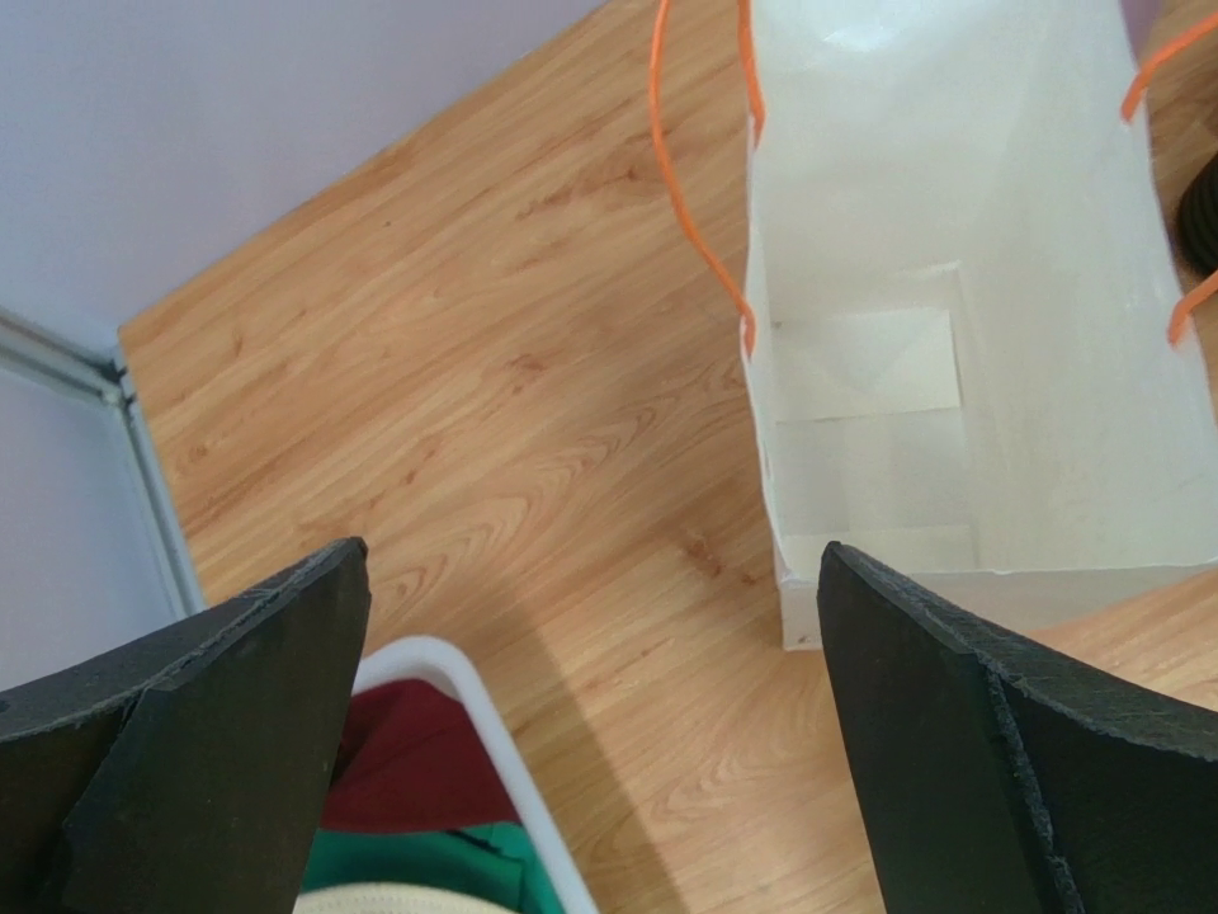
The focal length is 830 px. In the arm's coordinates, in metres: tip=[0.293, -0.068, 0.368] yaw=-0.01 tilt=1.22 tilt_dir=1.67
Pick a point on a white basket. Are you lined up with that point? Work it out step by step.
White basket: at (416, 658)
Where the gripper would land if lowered vertically: (765, 692)
Error right in the picture ≈ -0.166 m
Error up in the picture ≈ 0.010 m
Picture right, in the arm's axes = (cos(yaw), sin(yaw)) = (cos(-0.01), sin(-0.01)) = (1.000, -0.010)
Picture up, in the arm's axes = (-sin(yaw), cos(yaw)) = (0.010, 1.000)
Move = error right × picture right + error up × picture up = -0.166 × (1.000, -0.010) + 0.010 × (0.010, 1.000) = (-0.166, 0.012) m
New position = tip + move = (0.293, -0.068) + (-0.166, 0.012) = (0.127, -0.056) m
Length of the move = √((-0.166)² + 0.012²) = 0.166 m
Lined up (within 0.02 m)? 0.166 ≥ 0.02, so no
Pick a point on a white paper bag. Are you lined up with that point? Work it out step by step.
White paper bag: at (975, 173)
Where the gripper would land if lowered vertically: (765, 692)
Error right in the picture ≈ 0.121 m
Error up in the picture ≈ 0.225 m
Picture right, in the arm's axes = (cos(yaw), sin(yaw)) = (cos(-0.01), sin(-0.01)) = (1.000, -0.010)
Picture up, in the arm's axes = (-sin(yaw), cos(yaw)) = (0.010, 1.000)
Move = error right × picture right + error up × picture up = 0.121 × (1.000, -0.010) + 0.225 × (0.010, 1.000) = (0.123, 0.224) m
New position = tip + move = (0.293, -0.068) + (0.123, 0.224) = (0.416, 0.156) m
Length of the move = √(0.123² + 0.224²) = 0.256 m
Lined up (within 0.02 m)? 0.256 ≥ 0.02, so no
